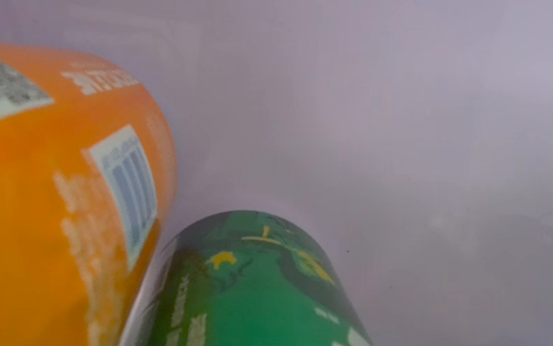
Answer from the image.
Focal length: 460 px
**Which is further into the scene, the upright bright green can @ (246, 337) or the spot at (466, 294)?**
spot at (466, 294)

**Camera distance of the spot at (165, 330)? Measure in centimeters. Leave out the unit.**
8.5

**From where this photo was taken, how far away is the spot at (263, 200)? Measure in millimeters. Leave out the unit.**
150

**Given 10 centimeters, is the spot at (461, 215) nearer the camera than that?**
No.

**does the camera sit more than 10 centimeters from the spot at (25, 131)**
No.

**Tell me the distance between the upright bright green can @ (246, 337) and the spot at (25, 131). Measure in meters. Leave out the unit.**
0.046

